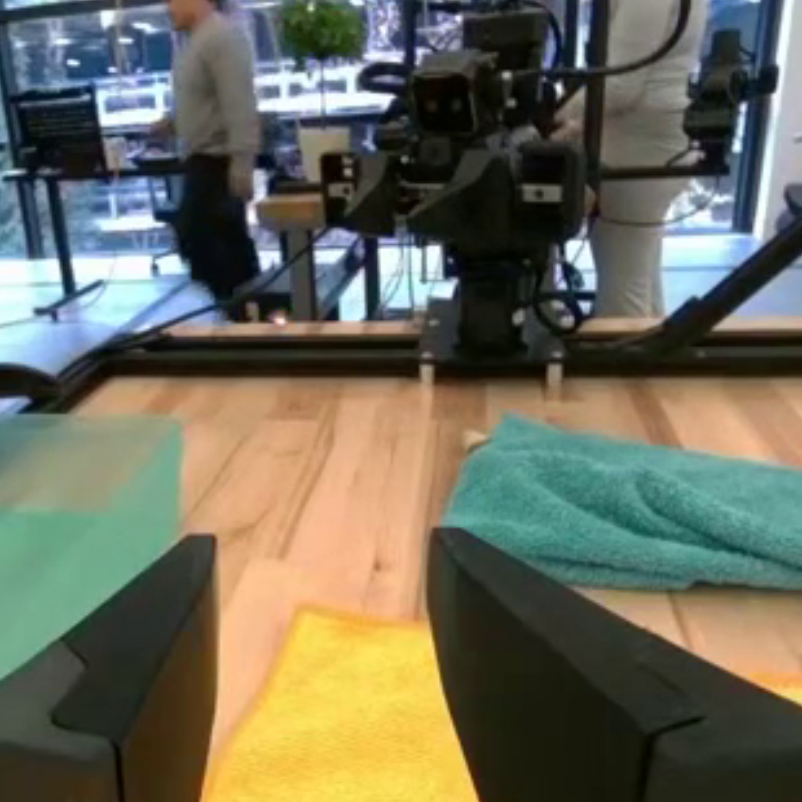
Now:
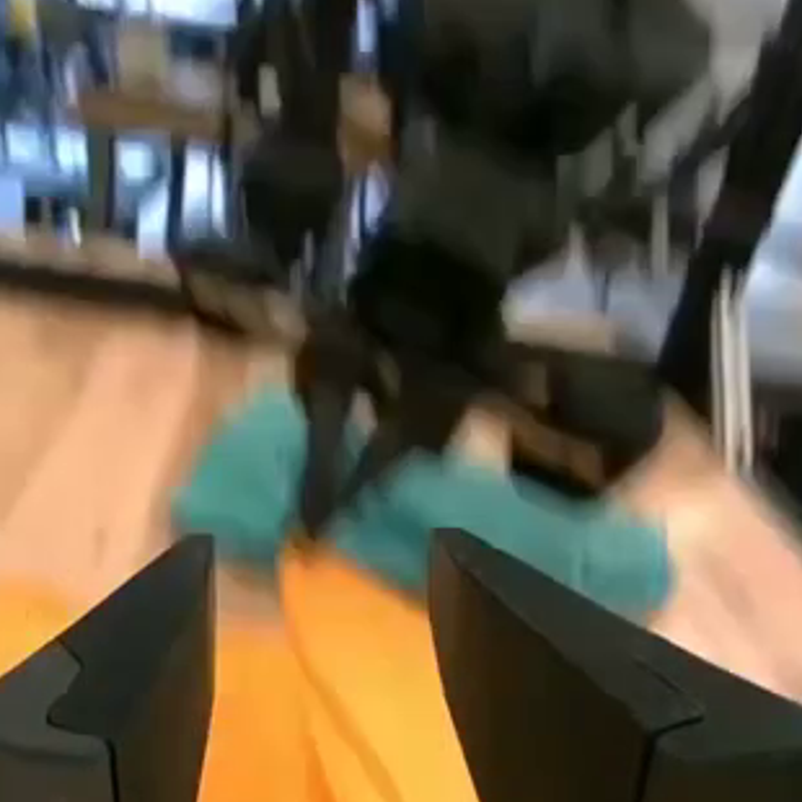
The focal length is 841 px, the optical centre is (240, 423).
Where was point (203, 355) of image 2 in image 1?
[438, 404]
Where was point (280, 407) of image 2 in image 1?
[528, 436]
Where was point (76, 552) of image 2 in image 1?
[356, 580]
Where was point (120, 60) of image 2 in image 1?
[305, 166]
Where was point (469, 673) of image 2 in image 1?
on the gripper
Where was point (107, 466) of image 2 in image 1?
[369, 507]
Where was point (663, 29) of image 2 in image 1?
moved
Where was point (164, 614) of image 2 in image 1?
on the gripper
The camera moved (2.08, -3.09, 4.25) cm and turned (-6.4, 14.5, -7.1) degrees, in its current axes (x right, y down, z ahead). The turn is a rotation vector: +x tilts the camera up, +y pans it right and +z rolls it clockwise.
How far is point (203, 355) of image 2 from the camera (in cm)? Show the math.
Match in image 1: (438, 404)
Lens distortion: small
With the camera's turn undone = (438, 404) rotated by (6.4, -14.5, 7.1) degrees = (229, 322)
Disparity in y = 322 − 355 = -33 px
Pixels from centre = 322 − 423 = -101 px
Depth = (focal length × move down − pixels from centre × move ahead) ÷ disparity = (841 × (-3.09) − (-101) × 4.25) ÷ (-33) = (-2598.69 − (-429.25)) ÷ (-33) = -2169.44 ÷ (-33) = 65.7 cm
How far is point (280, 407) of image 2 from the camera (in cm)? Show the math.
Match in image 1: (528, 436)
Lens distortion: small
With the camera's turn undone = (528, 436) rotated by (6.4, -14.5, 7.1) degrees = (308, 364)
Disparity in y = 364 − 407 = -43 px
Pixels from centre = 364 − 423 = -59 px
Depth = (focal length × move down − pixels from centre × move ahead) ÷ disparity = (841 × (-3.09) − (-59) × 4.25) ÷ (-43) = (-2598.69 − (-250.75)) ÷ (-43) = -2347.94 ÷ (-43) = 54.6 cm
